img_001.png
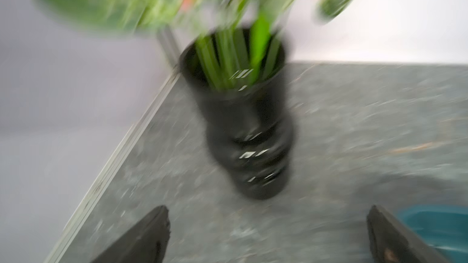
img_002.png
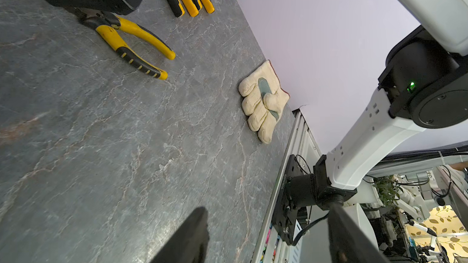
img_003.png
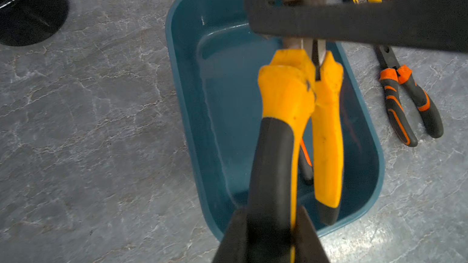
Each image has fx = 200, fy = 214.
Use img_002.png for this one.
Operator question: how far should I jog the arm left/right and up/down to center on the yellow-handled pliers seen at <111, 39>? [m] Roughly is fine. Shift it 0.17 metres to the left and 0.04 metres up.
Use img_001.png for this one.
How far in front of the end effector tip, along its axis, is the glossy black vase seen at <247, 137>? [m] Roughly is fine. Around 0.09 metres forward.
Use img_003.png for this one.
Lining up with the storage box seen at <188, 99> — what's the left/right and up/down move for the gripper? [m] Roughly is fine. 0.07 metres to the left and 0.00 metres up in the tool frame.
